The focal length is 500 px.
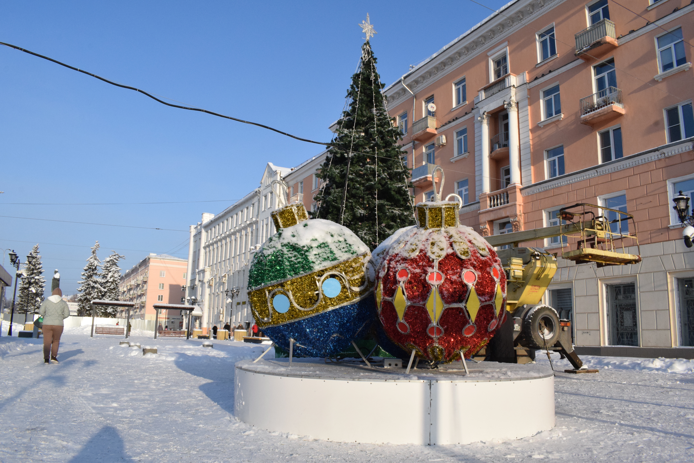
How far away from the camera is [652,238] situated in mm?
18141

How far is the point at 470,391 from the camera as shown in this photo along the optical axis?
5039mm

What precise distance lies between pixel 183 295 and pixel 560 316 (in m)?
68.0

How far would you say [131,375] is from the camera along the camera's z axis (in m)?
10.4

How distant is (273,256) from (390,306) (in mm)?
1631

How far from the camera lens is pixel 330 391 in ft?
16.9

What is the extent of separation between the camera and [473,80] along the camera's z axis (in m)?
26.4

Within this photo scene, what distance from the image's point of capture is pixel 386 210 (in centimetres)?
1466

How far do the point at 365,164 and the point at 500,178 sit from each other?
1193cm

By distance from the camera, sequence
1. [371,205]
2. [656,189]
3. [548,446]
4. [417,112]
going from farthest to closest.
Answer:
[417,112] → [656,189] → [371,205] → [548,446]

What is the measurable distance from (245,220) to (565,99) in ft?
138

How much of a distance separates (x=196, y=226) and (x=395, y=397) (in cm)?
7414

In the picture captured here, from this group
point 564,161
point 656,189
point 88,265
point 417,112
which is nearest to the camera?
point 656,189

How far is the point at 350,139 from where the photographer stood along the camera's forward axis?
588 inches

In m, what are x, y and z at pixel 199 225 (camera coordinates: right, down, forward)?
(-21.64, -0.92, 73.69)

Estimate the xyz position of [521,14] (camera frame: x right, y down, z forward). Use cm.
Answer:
(822, -1023, 2364)

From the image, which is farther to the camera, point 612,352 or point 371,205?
point 612,352

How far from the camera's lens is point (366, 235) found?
46.6ft

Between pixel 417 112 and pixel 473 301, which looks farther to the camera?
pixel 417 112

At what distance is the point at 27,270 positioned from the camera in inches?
2630

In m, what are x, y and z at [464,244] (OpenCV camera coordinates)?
(1.30, 0.14, 5.56)

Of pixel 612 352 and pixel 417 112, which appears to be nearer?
pixel 612 352

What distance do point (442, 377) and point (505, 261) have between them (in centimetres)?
857
